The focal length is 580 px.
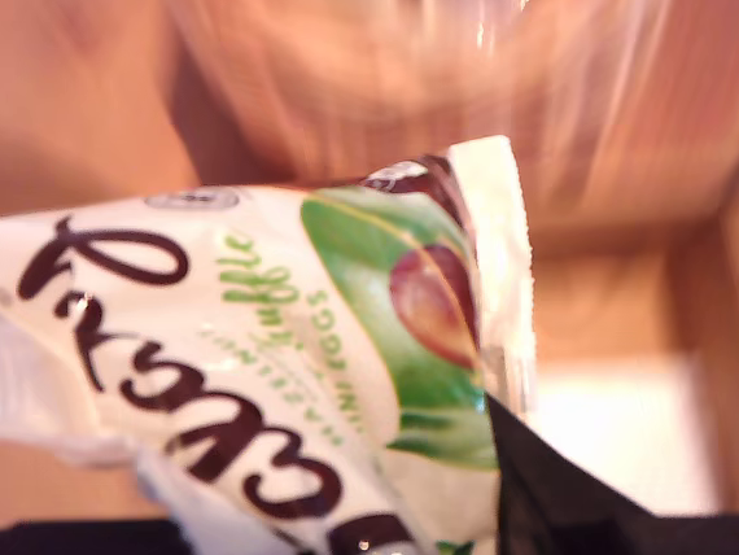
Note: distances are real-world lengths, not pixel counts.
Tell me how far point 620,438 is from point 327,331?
189mm

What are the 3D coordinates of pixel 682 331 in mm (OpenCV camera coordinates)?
(129, 22, 237)

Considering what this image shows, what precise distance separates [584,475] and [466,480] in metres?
0.018

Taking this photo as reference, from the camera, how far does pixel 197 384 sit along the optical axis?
79 mm

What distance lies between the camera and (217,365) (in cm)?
8.0

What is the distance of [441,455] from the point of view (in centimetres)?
9.2

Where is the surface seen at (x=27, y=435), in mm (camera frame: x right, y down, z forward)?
(-44, 20, 78)

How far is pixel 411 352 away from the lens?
0.298 ft

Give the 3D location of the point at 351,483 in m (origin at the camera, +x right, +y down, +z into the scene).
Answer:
(-0.002, 0.028, 0.080)

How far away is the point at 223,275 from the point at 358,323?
0.069ft

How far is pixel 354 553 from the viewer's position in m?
0.078

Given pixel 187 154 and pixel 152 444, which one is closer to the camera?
pixel 152 444

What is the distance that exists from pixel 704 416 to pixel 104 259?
234 millimetres

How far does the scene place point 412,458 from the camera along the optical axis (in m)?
0.090

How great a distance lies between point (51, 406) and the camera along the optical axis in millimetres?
78

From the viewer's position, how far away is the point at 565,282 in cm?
25.0

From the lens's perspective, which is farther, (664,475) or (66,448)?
(664,475)

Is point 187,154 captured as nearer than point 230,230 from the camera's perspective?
No

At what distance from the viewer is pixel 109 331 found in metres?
0.079

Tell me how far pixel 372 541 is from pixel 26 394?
0.161 feet

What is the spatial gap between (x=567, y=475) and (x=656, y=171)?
0.204 m
